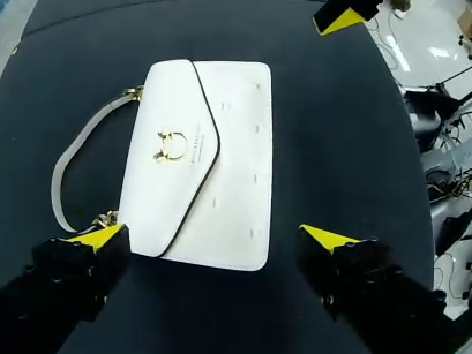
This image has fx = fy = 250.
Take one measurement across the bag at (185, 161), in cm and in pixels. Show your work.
Actual size ≈ 13.1 cm
Endpoints: (128, 158), (271, 167)
Size in pixels = √((271 - 128)² + (167 - 158)²) = 143 px
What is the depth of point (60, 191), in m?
0.259
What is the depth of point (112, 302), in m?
0.217
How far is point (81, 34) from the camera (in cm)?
35.0
